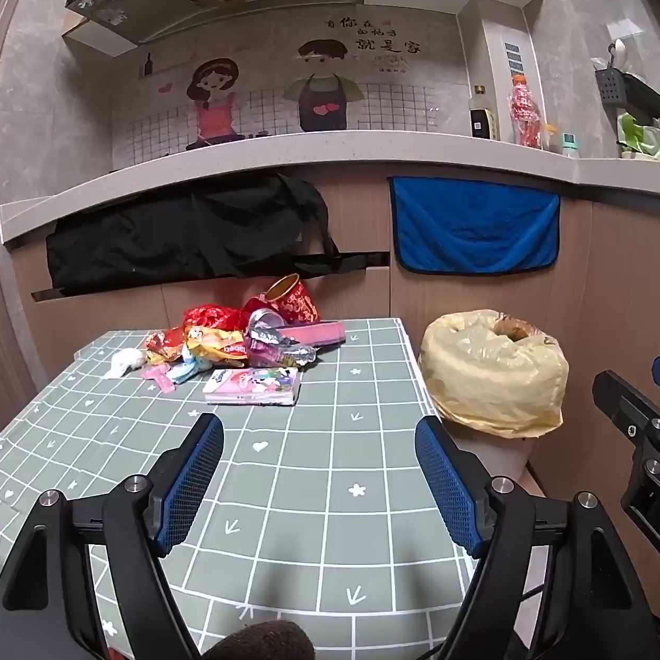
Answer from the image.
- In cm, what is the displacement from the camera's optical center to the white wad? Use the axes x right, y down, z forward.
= (-31.1, 4.7, 45.7)
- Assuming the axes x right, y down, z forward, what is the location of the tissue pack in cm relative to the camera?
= (-7.3, 6.4, 36.7)
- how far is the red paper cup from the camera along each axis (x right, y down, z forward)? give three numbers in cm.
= (-3.7, -4.8, 49.8)
